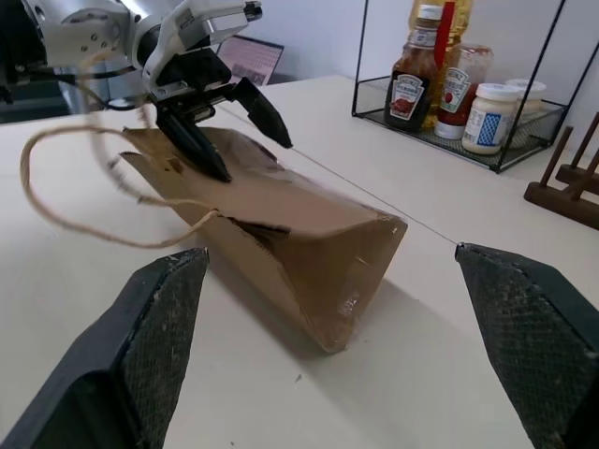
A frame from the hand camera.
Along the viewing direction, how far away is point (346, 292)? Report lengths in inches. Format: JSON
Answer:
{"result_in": 10.3}
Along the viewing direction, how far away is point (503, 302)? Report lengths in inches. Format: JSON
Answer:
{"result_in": 3.1}
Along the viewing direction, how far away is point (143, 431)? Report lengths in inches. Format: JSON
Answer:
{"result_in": 2.5}
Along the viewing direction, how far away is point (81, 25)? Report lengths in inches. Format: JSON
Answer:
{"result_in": 11.0}
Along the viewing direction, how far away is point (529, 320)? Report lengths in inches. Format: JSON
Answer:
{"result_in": 2.8}
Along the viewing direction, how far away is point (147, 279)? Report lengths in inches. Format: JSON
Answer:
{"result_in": 3.0}
